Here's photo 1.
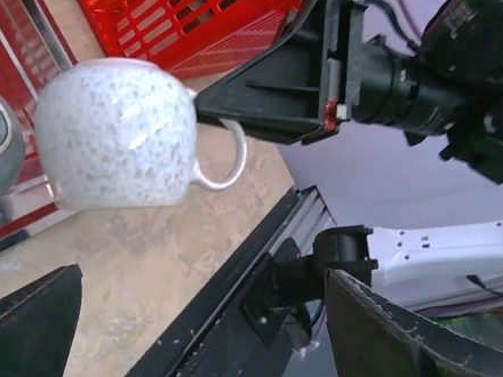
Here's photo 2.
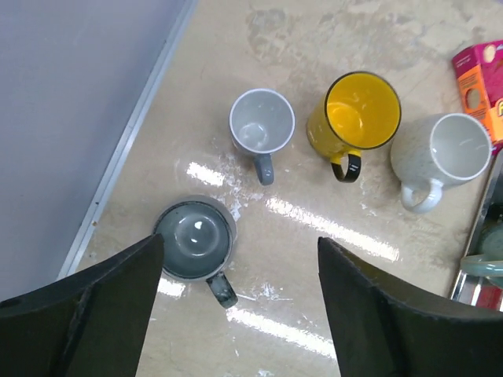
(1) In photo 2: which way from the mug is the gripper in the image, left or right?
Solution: left
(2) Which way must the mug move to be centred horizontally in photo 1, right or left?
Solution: right
